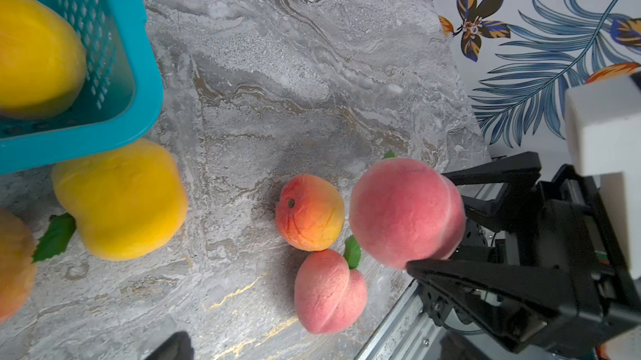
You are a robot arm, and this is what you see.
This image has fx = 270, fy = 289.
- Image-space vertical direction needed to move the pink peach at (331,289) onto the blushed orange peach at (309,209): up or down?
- up
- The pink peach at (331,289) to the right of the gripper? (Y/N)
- Y
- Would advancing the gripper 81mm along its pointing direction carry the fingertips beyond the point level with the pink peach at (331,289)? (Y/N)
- N
